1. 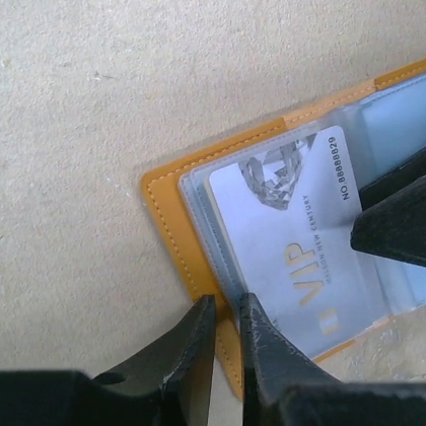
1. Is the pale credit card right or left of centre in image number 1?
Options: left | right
right
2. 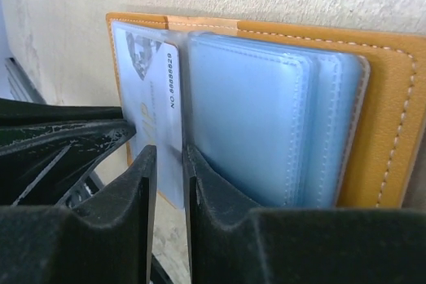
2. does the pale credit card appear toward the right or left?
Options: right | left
left
